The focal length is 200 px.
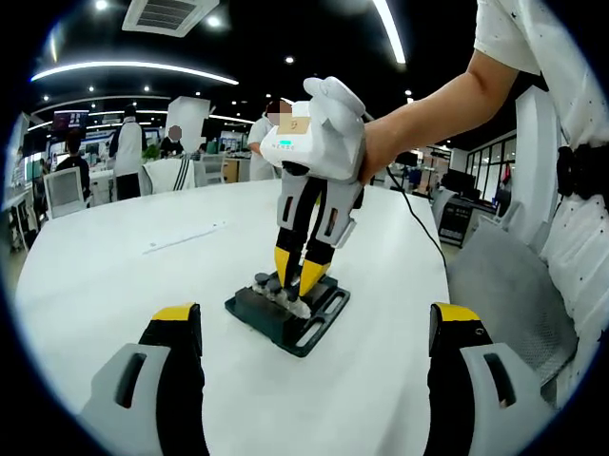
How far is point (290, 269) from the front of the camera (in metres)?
0.217

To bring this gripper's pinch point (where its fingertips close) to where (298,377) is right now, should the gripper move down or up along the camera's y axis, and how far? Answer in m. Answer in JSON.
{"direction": "down", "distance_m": 0.110}

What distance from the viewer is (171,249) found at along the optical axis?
0.372 meters

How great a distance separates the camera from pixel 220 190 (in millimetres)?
990

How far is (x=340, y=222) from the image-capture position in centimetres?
18.5

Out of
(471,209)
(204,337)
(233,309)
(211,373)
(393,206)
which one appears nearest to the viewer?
(211,373)

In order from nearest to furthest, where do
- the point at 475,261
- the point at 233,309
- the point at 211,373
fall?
the point at 211,373 < the point at 233,309 < the point at 475,261

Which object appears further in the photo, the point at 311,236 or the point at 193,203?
the point at 193,203

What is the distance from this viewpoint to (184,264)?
0.329m

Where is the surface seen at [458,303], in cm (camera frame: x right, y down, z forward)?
(28.5, 16.2, 29.4)

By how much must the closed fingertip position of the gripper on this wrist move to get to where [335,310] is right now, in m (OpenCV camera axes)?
(0.030, 0.073, 0.159)

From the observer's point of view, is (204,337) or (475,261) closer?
(204,337)

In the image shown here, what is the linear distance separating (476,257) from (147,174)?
4.343ft

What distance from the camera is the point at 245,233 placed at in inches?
20.27

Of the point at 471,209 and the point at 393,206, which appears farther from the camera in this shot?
the point at 471,209

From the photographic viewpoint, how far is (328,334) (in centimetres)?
23.5

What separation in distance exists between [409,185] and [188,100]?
20.397ft

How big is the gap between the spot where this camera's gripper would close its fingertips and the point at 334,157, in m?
0.107

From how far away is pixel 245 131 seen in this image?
5.636 meters

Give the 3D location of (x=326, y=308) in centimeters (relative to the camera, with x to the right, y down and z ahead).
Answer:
(2.1, 13.2, 28.2)

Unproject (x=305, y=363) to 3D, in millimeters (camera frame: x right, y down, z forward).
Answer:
(-8, 163, 188)

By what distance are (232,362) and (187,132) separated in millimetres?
5708

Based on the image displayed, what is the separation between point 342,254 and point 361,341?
25.8 centimetres

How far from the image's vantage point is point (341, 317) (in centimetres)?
26.8

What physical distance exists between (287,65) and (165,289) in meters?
4.235

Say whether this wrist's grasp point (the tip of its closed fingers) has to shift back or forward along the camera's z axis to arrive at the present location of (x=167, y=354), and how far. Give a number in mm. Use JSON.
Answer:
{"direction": "back", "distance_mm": 67}

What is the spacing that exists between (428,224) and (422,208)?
43.1 centimetres
